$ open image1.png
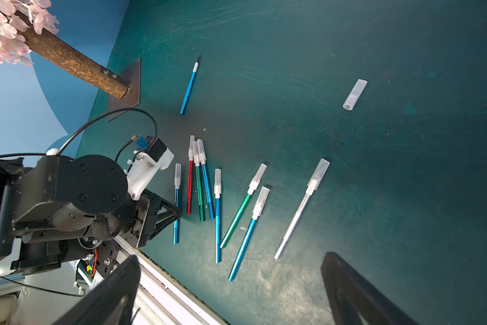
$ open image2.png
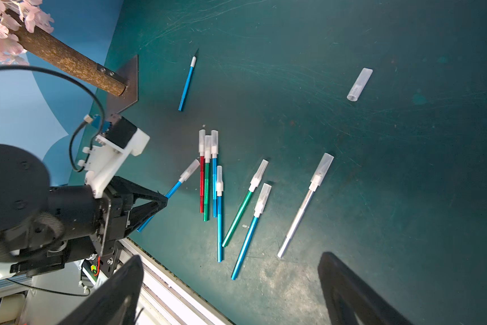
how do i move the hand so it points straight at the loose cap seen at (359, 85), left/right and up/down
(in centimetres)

17.0 centimetres to the right / 5.8 centimetres up.

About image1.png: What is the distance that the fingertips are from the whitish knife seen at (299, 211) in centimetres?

About 20.0 centimetres.

